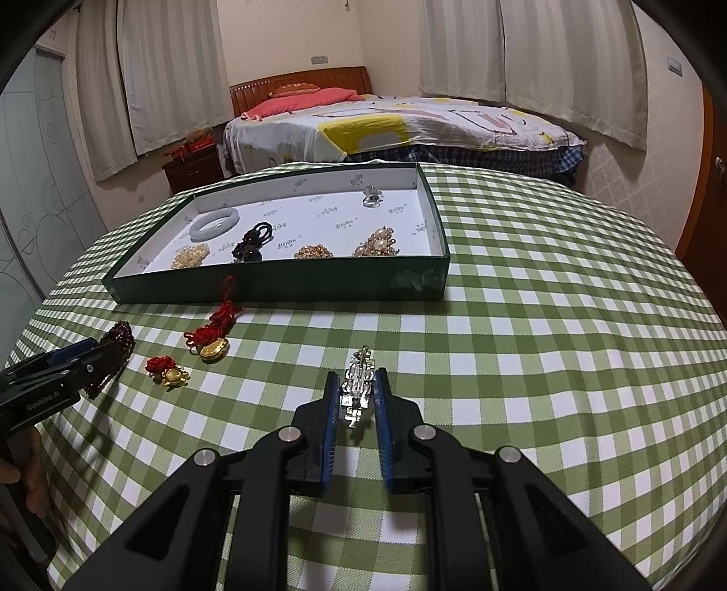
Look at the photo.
measured depth of the spot at (226, 256): 25.3 cm
which farther the silver crystal hairpin at (359, 387) vs the spot at (262, 268): the spot at (262, 268)
depth reading for the bed at (400, 123): 54.4 cm
straight-line distance the bed at (400, 123) to the silver crystal hairpin at (359, 387): 64.5 cm
sensor-to-spot at (176, 449) distance: 11.9 cm
